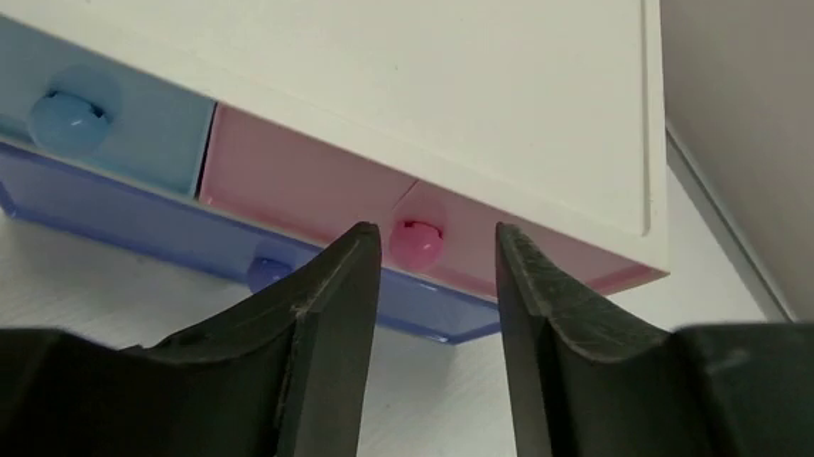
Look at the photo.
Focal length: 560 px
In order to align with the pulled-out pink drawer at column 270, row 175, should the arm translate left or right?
left
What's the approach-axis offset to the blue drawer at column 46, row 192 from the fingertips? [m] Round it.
0.05 meters
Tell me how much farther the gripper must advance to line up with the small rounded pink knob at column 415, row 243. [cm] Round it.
2 centimeters
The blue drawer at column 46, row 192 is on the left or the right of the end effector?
left
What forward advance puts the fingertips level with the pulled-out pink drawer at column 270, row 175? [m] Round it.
0.03 meters
